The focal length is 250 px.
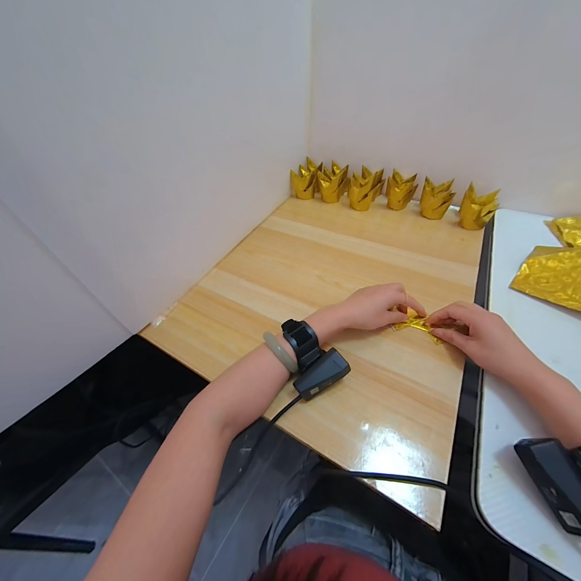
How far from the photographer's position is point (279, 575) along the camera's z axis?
0.201 meters

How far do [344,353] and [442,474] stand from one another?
0.532 feet

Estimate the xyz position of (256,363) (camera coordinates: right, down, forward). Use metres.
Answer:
(-0.041, 0.089, 0.300)

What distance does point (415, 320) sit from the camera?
381mm

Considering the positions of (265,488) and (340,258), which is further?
(265,488)

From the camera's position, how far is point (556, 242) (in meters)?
0.463

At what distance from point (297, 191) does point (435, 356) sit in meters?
0.504

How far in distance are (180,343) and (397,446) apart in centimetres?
33.3

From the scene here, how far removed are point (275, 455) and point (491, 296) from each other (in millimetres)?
857

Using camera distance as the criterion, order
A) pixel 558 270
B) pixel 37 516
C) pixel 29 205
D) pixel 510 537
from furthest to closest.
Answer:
pixel 37 516, pixel 558 270, pixel 29 205, pixel 510 537

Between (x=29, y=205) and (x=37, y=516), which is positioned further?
(x=37, y=516)

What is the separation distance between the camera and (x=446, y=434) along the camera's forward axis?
282 millimetres

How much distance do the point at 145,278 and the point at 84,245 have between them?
122mm

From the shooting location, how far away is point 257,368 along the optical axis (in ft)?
0.973

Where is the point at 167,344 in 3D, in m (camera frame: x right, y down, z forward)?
(-0.200, 0.088, 0.397)

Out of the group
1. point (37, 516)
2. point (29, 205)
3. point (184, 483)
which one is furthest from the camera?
point (37, 516)

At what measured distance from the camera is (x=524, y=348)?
29.1cm

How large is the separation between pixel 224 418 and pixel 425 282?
0.386 metres

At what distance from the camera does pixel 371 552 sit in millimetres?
277

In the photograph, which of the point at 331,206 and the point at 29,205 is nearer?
the point at 29,205

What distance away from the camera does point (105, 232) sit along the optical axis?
0.352 meters

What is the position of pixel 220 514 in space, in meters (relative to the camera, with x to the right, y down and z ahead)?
(-0.226, 0.726, 0.795)

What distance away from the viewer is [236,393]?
0.278 m
